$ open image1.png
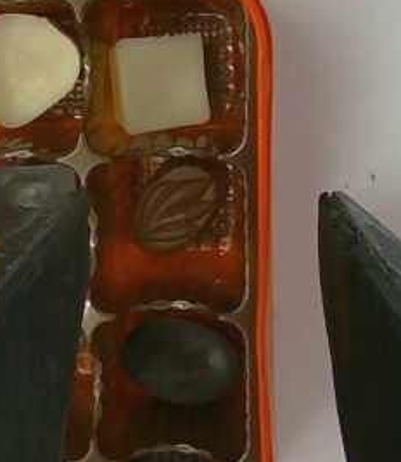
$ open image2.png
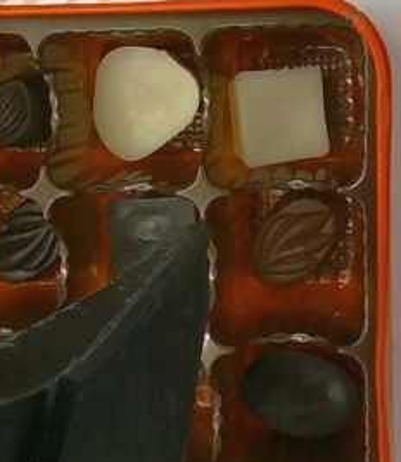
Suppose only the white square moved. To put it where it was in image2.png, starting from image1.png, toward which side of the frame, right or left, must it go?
right
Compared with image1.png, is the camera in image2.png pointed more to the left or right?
left
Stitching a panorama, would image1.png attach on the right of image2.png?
yes
